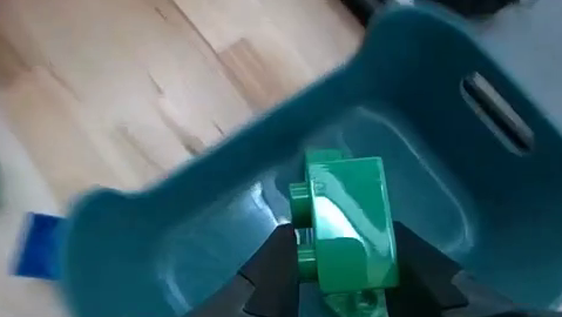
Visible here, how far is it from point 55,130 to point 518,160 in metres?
0.258

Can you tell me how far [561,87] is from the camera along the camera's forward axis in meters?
1.167

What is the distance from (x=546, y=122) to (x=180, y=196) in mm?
170

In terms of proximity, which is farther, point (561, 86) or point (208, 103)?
point (561, 86)

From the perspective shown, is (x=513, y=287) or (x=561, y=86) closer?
(x=513, y=287)

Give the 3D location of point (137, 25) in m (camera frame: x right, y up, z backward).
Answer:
(-0.095, 0.088, -0.258)

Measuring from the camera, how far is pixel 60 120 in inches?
9.23

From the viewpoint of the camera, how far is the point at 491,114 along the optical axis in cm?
18.8

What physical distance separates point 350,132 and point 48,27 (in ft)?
0.681

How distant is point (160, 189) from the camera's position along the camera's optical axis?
172 millimetres

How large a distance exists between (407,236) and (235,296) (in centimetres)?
4.4

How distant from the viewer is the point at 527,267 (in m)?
0.170

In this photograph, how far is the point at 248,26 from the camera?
260mm

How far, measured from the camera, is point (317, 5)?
267 millimetres

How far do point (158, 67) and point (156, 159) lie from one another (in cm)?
6.2

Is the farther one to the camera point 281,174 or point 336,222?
point 281,174

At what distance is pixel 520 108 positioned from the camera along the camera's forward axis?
16.8 centimetres

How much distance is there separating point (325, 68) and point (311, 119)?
5.6cm

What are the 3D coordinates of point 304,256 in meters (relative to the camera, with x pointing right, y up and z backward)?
(0.005, -0.022, -0.084)

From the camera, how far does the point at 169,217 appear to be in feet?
0.634

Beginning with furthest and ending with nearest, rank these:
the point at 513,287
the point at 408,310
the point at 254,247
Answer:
the point at 254,247, the point at 513,287, the point at 408,310

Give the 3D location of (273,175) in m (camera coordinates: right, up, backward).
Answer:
(-0.004, -0.010, -0.219)

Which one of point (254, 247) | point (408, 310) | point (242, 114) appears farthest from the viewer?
point (242, 114)
